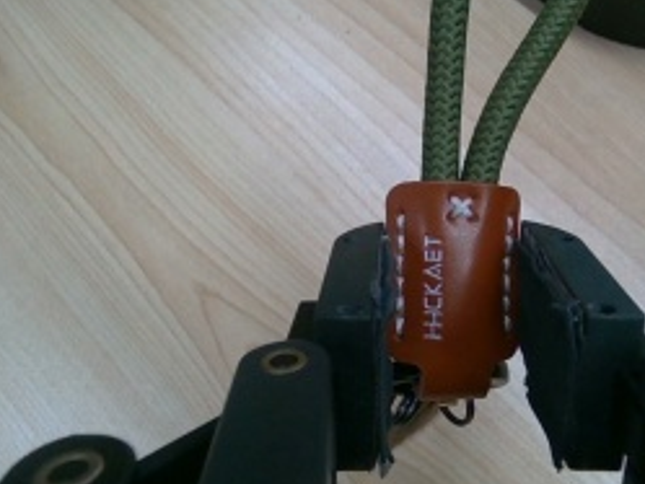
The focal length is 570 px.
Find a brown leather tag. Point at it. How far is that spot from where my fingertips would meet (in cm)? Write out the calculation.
Where the fingertips would meet: pixel (450, 270), depth ≈ 11.2 cm
Brown leather tag: pixel (454, 218), depth ≈ 9.6 cm
Ahead = object depth - fingertip depth = 9.6 - 11.2 = -1.6 cm
Right of the fingertips ≈ -0.1 cm
Down from the fingertips ≈ -1.0 cm
Straight-line distance = sqrt(ahead^2 + right^2 + down^2) = sqrt((-1.6)^2 + (-0.1)^2 + (-1.0)^2) = 1.9 cm
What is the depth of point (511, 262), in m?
0.099
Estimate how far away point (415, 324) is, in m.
0.095
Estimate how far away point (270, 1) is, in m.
0.244
